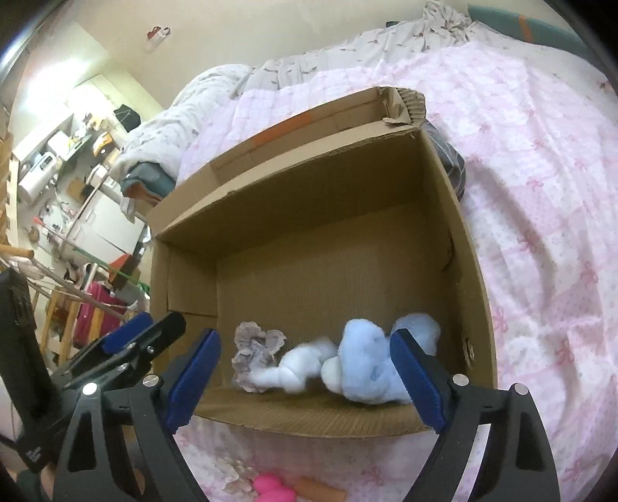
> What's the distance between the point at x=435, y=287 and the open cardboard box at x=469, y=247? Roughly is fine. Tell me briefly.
The distance is about 10 cm.
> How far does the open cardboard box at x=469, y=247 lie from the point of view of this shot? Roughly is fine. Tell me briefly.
Maybe 10 cm.
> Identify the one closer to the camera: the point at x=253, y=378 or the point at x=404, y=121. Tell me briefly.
Going with the point at x=404, y=121.
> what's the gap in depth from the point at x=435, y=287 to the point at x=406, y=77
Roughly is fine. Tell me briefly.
The point at x=406, y=77 is farther by 21 cm.
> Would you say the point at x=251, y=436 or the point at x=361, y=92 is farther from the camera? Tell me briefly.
The farther one is the point at x=361, y=92.
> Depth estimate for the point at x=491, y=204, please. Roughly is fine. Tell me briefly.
I'd estimate 20 cm.
